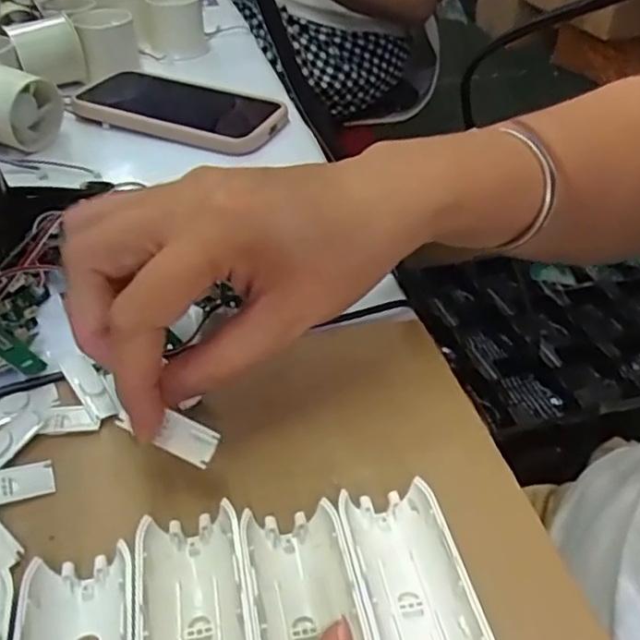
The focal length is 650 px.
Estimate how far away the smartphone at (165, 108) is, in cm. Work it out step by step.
Opposite edges: (80, 90), (278, 132)
Physical size across the line of sight: about 15.4 cm
Size in pixels = sqrt((278 - 80)^2 + (132 - 90)^2) = 202 px
Distance from the camera = focal length * physical size / size in pixels = 650 * 15.4 / 202 = 49.6 cm
